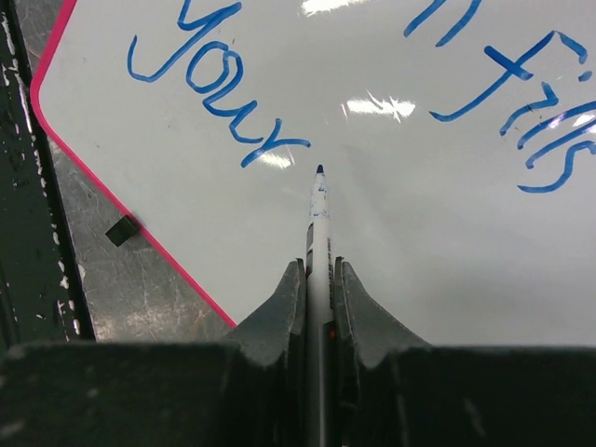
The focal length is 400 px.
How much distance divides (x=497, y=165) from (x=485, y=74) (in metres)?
0.039

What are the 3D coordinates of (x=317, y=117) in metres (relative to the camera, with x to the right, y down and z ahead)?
(0.010, -0.052, 0.198)

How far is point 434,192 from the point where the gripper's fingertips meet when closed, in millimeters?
77

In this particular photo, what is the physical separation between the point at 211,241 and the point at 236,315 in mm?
58

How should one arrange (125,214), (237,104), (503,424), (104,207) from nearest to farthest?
1. (503,424)
2. (237,104)
3. (125,214)
4. (104,207)

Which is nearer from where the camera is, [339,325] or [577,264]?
[339,325]

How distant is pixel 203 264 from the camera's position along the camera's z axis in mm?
275

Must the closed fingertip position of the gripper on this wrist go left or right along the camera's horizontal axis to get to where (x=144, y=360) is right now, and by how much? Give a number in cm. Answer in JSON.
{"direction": "left", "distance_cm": 2.2}

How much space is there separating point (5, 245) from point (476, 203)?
12.50 inches

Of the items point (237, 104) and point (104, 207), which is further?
point (104, 207)

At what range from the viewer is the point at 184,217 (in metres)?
0.263

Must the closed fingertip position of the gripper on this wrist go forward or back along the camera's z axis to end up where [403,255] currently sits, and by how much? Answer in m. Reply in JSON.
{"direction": "forward", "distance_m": 0.063}

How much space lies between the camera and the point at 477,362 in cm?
3.1

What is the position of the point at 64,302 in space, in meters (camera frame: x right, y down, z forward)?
(-0.171, 0.058, 0.307)

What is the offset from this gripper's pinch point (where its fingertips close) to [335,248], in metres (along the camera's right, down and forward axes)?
(0.012, -0.003, 0.078)

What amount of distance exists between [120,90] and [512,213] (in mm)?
222

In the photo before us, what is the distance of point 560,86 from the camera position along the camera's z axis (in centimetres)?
15.1

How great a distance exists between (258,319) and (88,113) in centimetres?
22.4

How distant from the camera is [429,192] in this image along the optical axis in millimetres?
191

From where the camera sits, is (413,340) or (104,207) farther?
(104,207)

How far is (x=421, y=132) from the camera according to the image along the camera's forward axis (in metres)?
0.181

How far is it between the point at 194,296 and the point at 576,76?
276 mm

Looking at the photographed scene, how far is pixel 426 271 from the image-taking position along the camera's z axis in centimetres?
21.0

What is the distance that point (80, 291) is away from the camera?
30.9cm

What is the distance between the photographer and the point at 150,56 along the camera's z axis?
0.725 feet

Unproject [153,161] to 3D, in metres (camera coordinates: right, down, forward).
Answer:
(-0.088, -0.038, 0.253)

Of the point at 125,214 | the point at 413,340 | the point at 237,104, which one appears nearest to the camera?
the point at 413,340
